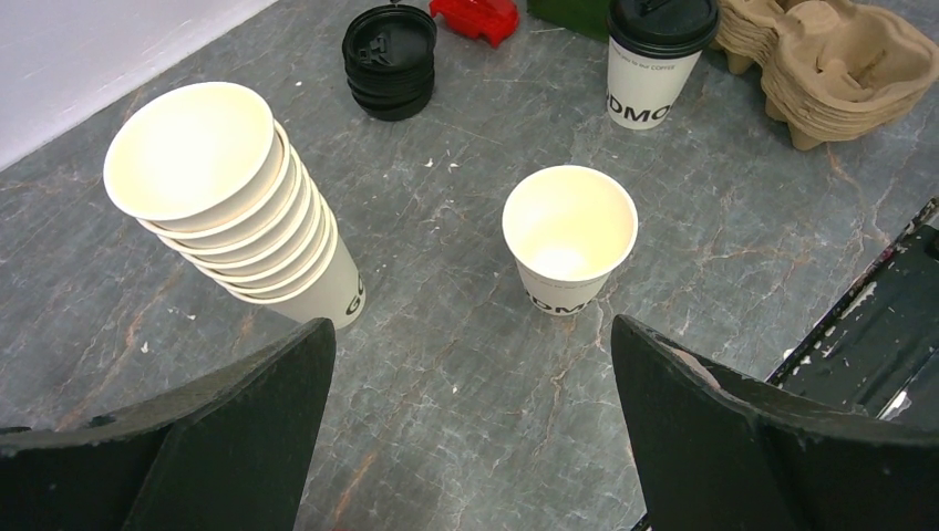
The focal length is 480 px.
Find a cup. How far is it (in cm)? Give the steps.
Position in the image: (568, 212)
Endpoints: (523, 283), (607, 176)
Apparent size = sqrt((607 - 523)^2 + (283 - 176)^2) = 136 px
True size ≈ 9.4 cm
Depth = focal length * true size / apparent size = 480 * 9.4 / 136 = 33.2 cm
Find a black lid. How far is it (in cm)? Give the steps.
Position in the image: (663, 28)
Endpoints: (609, 29), (716, 29)
Apparent size = 716 - 609 = 107 px
True size ≈ 8.3 cm
Depth = focal length * true size / apparent size = 480 * 8.3 / 107 = 37.2 cm
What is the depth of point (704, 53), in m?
0.512
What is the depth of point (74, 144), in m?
0.550
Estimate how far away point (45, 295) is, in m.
0.467
